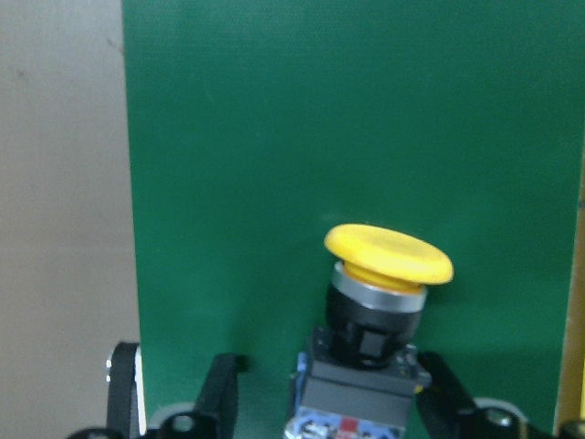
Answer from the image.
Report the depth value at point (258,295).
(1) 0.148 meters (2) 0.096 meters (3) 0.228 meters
(1) 0.148 meters
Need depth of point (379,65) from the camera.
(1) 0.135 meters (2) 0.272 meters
(1) 0.135 meters
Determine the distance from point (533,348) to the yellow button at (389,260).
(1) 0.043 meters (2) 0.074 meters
(2) 0.074 meters
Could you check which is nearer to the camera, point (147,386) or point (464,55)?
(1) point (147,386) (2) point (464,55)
(2) point (464,55)
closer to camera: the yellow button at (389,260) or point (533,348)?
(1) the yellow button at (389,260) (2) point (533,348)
(1) the yellow button at (389,260)
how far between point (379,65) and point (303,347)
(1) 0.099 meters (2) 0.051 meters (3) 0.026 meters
(1) 0.099 meters
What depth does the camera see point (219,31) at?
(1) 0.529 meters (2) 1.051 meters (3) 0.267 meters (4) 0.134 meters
(4) 0.134 meters
